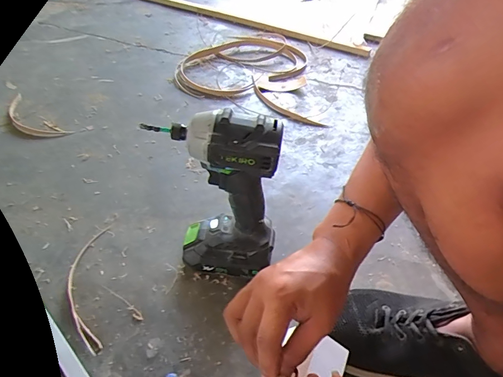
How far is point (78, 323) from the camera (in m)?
0.498
